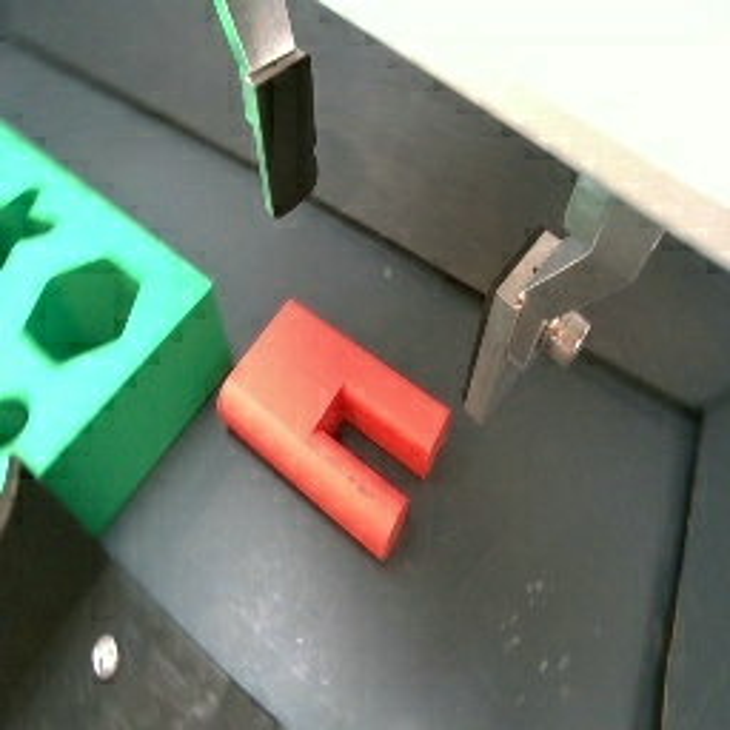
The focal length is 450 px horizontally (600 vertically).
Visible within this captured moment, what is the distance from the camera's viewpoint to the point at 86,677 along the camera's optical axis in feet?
0.579

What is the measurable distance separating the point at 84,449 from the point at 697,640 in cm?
25.6

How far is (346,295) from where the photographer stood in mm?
283

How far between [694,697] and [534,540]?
69mm

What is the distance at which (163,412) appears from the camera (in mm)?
219

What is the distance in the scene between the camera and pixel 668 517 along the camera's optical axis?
215 millimetres

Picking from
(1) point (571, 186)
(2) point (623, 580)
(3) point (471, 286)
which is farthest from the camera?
(3) point (471, 286)

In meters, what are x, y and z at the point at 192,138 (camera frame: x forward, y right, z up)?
(0.363, -0.134, 0.139)

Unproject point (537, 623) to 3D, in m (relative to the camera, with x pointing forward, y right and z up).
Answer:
(0.193, 0.079, -0.085)

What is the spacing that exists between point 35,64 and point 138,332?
0.363 meters

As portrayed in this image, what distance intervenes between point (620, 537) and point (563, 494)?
28mm

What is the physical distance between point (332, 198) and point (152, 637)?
0.224 meters

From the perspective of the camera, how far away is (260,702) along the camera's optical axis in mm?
179

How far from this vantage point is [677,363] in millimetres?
234

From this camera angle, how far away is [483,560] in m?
0.206

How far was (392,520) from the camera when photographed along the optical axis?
0.190 metres

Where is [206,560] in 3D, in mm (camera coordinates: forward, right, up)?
(206, -69, -68)

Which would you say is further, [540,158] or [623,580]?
[540,158]

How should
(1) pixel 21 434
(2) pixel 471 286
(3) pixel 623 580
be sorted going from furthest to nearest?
1. (2) pixel 471 286
2. (3) pixel 623 580
3. (1) pixel 21 434

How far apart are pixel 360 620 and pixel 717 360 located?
20.5 centimetres

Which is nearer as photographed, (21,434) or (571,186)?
(21,434)

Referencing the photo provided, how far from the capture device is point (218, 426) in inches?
9.39
